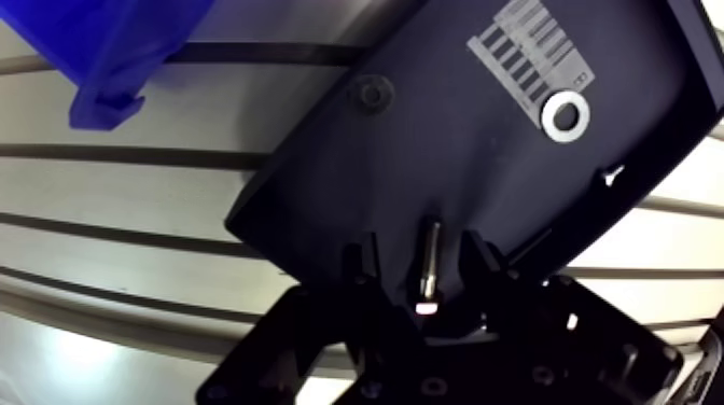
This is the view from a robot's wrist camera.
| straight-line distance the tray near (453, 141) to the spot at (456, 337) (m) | 0.097 |
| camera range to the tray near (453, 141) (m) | 0.168 |
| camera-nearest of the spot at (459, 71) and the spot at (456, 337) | spot at (459, 71) |
